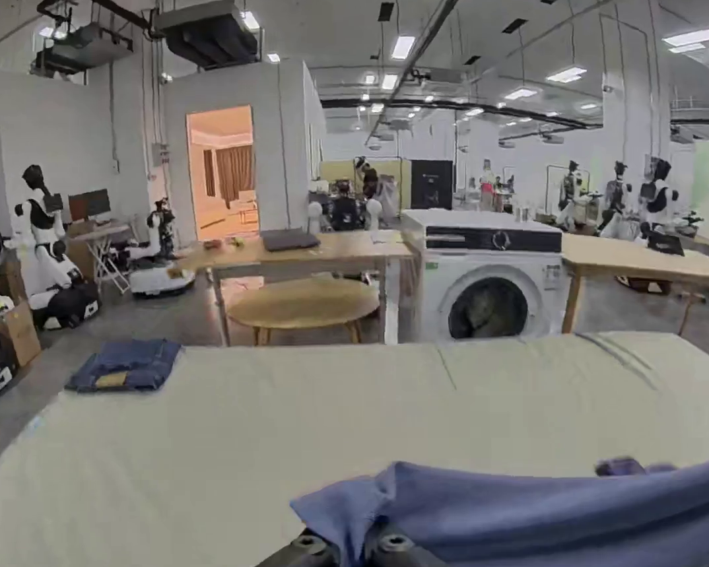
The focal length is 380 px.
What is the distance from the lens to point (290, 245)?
1.554 m

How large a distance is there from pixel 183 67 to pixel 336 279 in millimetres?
5733

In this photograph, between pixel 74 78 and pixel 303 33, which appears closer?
pixel 74 78

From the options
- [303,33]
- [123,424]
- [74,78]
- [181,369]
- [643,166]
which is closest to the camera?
[123,424]

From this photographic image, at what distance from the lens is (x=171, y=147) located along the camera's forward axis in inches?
221.70

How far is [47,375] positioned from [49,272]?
126.8 centimetres

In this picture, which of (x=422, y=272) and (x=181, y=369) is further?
(x=422, y=272)

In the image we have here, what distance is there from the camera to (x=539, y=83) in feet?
23.267

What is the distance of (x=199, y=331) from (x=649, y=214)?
4780 millimetres

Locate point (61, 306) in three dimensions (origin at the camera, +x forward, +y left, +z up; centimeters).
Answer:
(265.0, 255.6, -8.4)

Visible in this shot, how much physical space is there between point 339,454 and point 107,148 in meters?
6.270

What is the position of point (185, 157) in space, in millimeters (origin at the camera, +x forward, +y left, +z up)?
(5714, 2759, 2197)

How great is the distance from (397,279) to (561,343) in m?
0.916

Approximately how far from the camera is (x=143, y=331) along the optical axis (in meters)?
2.613

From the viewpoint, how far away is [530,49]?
6768 millimetres

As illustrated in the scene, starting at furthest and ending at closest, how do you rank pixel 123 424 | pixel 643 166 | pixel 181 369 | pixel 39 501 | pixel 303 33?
pixel 303 33 → pixel 643 166 → pixel 181 369 → pixel 123 424 → pixel 39 501

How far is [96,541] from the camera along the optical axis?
0.353m

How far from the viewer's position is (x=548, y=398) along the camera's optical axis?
28.36 inches

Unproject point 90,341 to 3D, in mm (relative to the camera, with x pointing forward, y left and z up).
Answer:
(2464, 2083, -372)

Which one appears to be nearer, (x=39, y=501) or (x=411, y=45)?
(x=39, y=501)

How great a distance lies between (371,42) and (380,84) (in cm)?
100.5

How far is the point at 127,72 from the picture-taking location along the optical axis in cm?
461.9

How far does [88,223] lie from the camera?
399.1 cm
